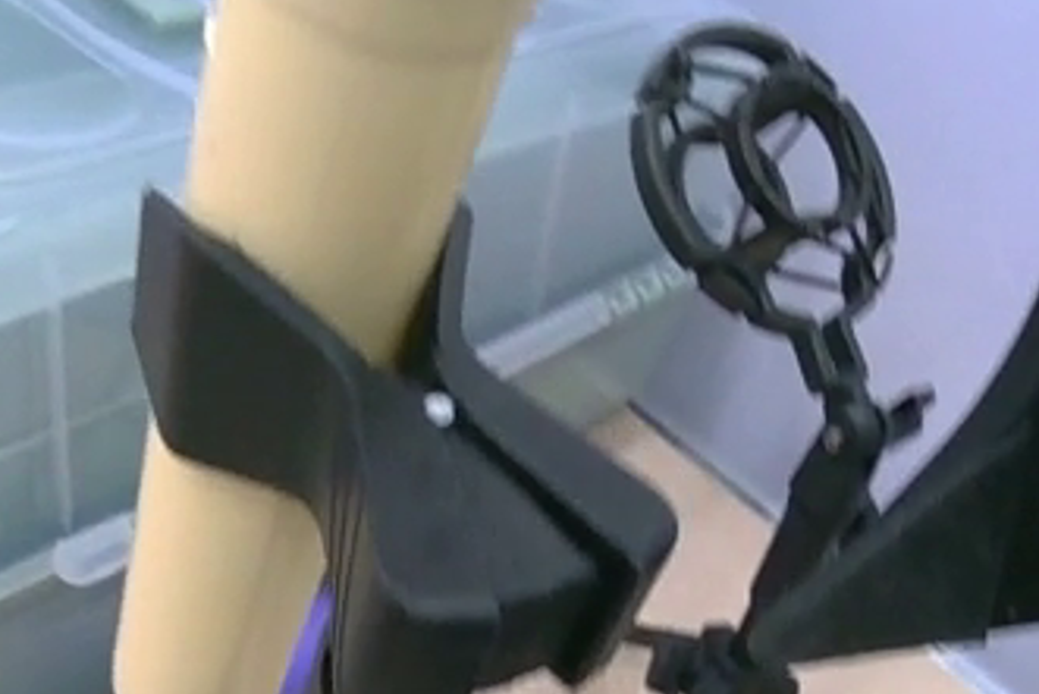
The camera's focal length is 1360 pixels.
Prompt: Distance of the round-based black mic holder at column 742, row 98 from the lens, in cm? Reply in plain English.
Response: The round-based black mic holder at column 742, row 98 is at a depth of 39.2cm.

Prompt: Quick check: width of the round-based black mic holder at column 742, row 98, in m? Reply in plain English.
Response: Side to side, the width of the round-based black mic holder at column 742, row 98 is about 0.099m.

